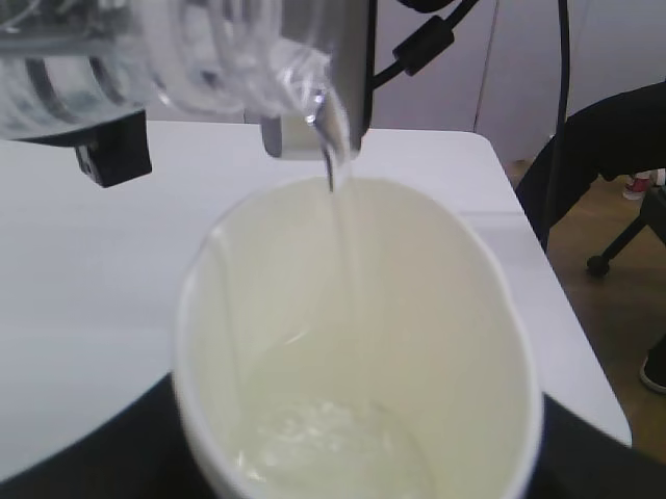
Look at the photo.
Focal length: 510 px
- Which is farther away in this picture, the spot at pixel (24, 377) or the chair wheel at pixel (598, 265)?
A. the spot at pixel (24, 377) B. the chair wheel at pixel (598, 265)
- B
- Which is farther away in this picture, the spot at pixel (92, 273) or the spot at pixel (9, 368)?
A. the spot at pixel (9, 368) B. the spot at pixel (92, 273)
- B
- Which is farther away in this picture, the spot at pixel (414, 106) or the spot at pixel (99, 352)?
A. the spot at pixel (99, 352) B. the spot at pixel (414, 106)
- B
